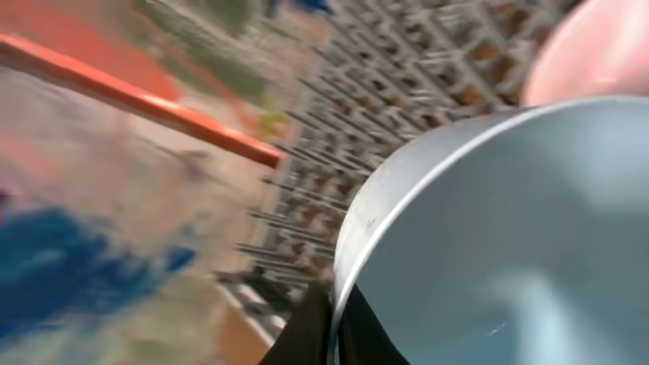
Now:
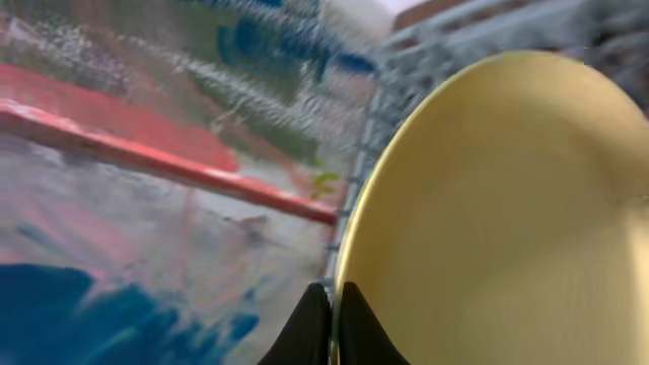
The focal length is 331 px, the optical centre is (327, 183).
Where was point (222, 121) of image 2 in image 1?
[159, 42]
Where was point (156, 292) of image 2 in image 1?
[83, 216]
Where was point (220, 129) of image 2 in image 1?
[157, 51]
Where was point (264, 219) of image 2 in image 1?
[205, 154]
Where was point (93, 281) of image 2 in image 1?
[10, 197]
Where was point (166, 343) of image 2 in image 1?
[94, 269]
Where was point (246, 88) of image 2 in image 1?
[188, 11]
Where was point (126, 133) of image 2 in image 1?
[47, 41]
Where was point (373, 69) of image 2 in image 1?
[327, 9]
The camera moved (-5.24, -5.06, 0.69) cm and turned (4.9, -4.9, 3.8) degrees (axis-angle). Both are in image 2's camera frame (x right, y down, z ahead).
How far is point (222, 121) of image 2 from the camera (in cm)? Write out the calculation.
In image 1: (159, 42)
Lens distortion: small
Corrected for the turn = (159, 42) rotated by (-4.9, 4.9, -3.8) degrees = (190, 89)
Shift in x = 190 - 222 = -32 px
Pixels from centre = 190 - 327 = -137 px
Depth = (focal length * move right - pixels from centre * move ahead) / shift = (331 * (-5.24) - (-137) * 0.69) / (-32) = (-1734.44 - (-94.53)) / (-32) = -1639.91 / (-32) = 51.2 cm
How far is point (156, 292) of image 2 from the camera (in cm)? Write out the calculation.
In image 1: (83, 216)
Lens distortion: small
Corrected for the turn = (83, 216) rotated by (-4.9, 4.9, -3.8) degrees = (125, 257)
Shift in y = 257 - 292 = -35 px
Pixels from centre = 257 - 183 = 74 px
Depth = (focal length * move down - pixels from centre * move ahead) / shift = (331 * (-5.06) - 74 * 0.69) / (-35) = (-1674.86 - 51.06) / (-35) = -1725.92 / (-35) = 49.3 cm
